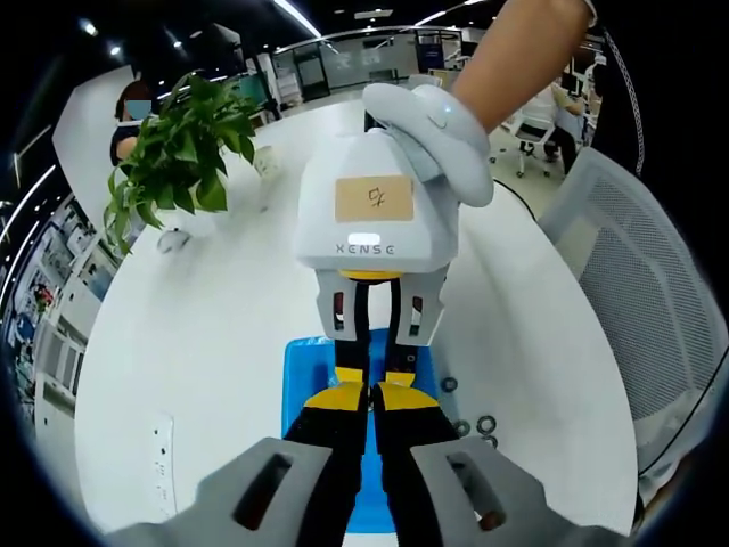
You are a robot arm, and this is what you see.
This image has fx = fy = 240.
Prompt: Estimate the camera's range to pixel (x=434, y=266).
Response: 8.1 centimeters

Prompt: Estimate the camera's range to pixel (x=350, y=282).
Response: 15.1 centimeters

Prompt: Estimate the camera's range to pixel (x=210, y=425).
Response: 19.7 centimeters

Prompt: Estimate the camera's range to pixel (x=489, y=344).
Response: 22.0 centimeters

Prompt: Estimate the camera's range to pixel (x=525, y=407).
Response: 16.9 centimeters

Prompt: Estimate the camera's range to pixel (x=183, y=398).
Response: 22.0 centimeters

